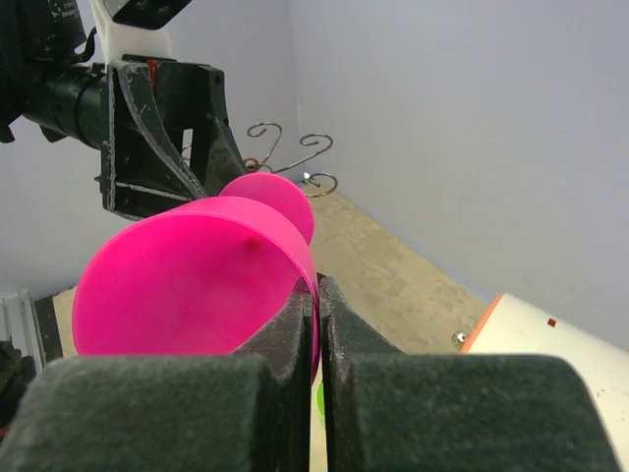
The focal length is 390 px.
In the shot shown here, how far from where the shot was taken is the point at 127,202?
26.5 cm

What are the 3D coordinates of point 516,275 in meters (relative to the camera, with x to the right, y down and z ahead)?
(0.341, 0.060, 0.669)

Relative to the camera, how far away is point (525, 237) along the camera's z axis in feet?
2.044

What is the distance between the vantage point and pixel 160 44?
0.893 ft

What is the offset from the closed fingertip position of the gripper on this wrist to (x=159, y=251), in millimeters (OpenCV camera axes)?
(-65, -12, 7)

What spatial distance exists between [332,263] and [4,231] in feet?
2.155

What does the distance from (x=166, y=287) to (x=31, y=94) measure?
22.8 cm

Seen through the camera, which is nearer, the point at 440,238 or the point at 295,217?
the point at 295,217

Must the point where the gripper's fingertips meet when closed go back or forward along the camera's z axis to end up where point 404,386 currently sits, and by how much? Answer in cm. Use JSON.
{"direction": "back", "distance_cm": 11.7}

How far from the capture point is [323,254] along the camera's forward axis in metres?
0.869

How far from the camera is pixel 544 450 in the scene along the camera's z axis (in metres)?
0.029

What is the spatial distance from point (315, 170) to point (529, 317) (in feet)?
2.508

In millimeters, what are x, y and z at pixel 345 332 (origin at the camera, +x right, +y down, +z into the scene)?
(6, 21, 90)

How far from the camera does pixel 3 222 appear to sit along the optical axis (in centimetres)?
73.7

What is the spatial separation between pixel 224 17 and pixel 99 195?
1.494 ft

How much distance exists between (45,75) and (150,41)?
3.29 inches

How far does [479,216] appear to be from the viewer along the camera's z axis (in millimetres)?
684

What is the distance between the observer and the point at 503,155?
59.4 cm

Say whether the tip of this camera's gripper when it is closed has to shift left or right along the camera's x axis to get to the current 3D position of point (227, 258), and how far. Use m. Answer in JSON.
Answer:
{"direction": "left", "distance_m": 0.042}

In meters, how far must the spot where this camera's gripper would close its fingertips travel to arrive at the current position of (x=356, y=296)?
0.635

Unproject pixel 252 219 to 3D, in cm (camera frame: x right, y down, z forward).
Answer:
(-2.4, -0.7, 13.3)

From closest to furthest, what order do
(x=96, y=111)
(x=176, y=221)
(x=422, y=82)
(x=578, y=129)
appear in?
1. (x=176, y=221)
2. (x=96, y=111)
3. (x=578, y=129)
4. (x=422, y=82)

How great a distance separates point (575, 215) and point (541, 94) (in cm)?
17.6

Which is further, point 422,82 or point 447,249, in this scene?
point 447,249

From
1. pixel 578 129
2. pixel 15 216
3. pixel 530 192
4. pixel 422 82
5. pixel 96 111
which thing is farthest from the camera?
pixel 15 216

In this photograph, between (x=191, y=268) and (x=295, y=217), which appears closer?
(x=191, y=268)

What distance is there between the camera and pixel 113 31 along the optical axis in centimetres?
24.3
